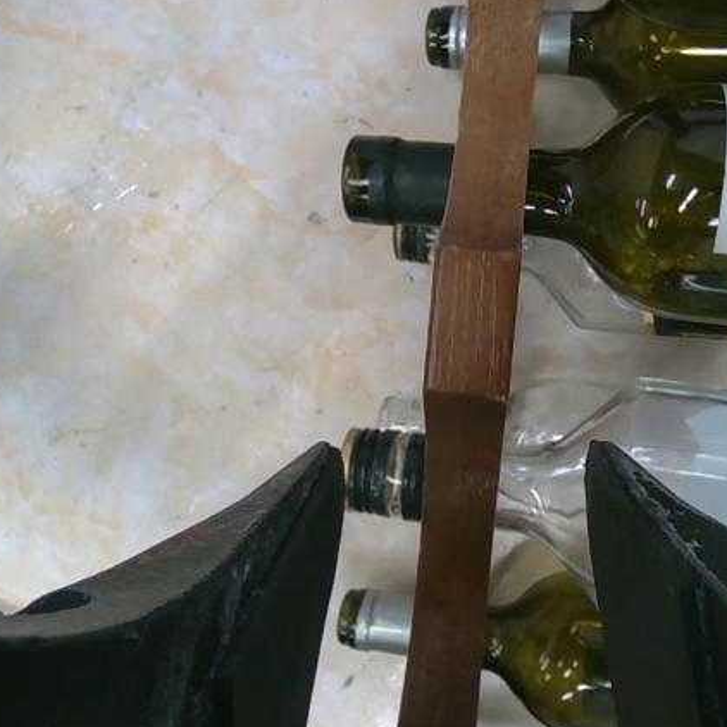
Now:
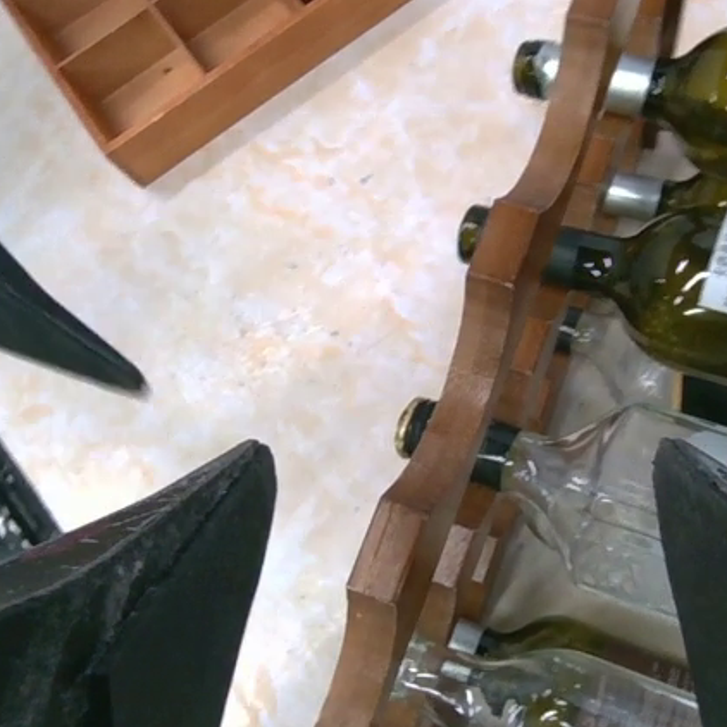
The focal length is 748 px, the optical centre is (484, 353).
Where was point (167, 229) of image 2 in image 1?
out of view
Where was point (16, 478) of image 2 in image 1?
out of view
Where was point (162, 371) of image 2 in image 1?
out of view
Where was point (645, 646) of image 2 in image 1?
hidden
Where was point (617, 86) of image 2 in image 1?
out of view
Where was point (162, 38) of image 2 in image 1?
out of view
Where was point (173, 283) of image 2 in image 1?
out of view
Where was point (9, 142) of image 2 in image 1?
out of view
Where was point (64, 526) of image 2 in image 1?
out of view
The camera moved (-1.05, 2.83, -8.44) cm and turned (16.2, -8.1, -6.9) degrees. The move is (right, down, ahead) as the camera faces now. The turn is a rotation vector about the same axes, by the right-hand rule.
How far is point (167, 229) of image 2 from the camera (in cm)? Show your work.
Same point in image 1: out of view, so can't triangulate
Depth by eye ≈ 54.3 cm
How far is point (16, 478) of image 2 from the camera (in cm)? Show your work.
Same point in image 1: out of view, so can't triangulate
Depth by eye ≈ 50.4 cm
